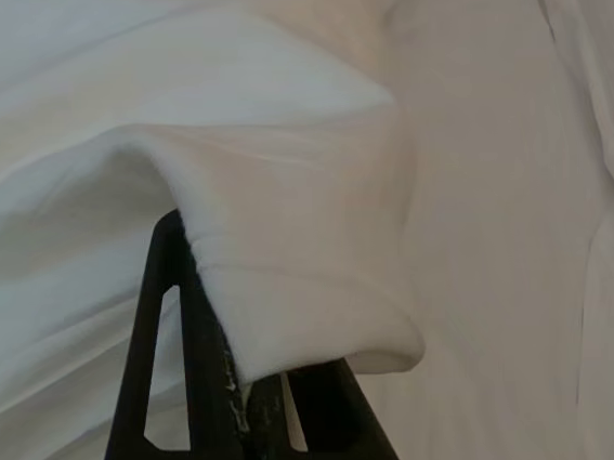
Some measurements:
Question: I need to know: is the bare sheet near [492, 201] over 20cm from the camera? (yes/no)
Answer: yes

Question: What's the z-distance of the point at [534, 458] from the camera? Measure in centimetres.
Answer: roughly 46.4cm

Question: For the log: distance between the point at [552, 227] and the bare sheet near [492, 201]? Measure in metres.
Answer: roughly 0.049m

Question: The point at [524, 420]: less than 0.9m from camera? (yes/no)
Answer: yes

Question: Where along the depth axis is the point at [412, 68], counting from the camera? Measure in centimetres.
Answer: roughly 69.3cm

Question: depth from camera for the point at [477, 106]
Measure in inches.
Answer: roughly 26.5in

